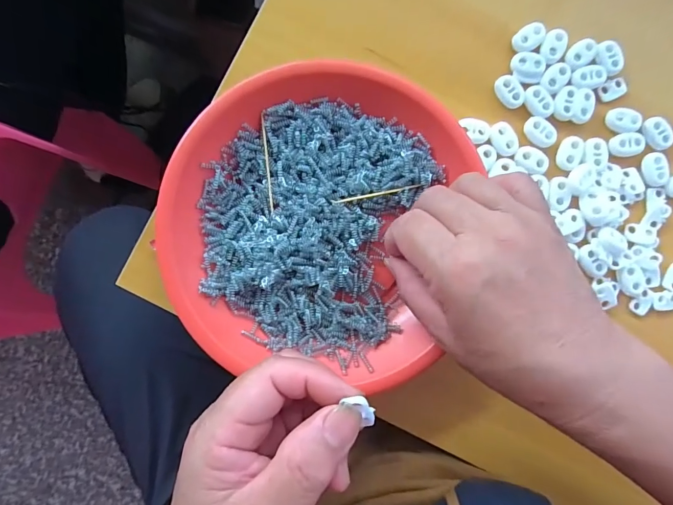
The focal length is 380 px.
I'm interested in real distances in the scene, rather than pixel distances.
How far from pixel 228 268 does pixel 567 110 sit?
242 mm

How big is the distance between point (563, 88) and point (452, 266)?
0.561 ft

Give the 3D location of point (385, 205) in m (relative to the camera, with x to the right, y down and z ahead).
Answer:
(0.030, -0.030, 0.241)

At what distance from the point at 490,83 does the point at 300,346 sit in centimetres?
21.3

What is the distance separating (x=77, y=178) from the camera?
2.337ft

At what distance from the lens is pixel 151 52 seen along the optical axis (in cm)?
87.9

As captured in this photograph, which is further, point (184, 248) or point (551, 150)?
point (551, 150)

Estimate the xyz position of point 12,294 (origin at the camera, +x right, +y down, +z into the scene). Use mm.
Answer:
(-454, 58, 508)

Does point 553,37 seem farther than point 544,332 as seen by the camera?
Yes

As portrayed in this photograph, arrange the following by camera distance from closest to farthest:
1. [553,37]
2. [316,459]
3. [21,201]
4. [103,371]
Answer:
[316,459]
[553,37]
[103,371]
[21,201]

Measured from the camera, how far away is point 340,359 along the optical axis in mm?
232

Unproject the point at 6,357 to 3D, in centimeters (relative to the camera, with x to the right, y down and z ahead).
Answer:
(-66.7, 21.1, 73.4)

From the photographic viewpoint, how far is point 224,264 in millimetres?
229

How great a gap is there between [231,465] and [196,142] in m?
0.167

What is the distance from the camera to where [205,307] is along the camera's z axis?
22.2 centimetres

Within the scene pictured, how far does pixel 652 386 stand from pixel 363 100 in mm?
200

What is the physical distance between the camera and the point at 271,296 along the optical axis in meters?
0.235

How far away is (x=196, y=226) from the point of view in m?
0.225

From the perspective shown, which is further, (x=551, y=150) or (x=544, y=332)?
(x=551, y=150)

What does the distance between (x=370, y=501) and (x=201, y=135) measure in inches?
9.24

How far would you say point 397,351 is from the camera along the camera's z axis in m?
0.232

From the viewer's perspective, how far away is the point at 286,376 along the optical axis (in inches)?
6.28

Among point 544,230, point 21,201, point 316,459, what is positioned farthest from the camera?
point 21,201
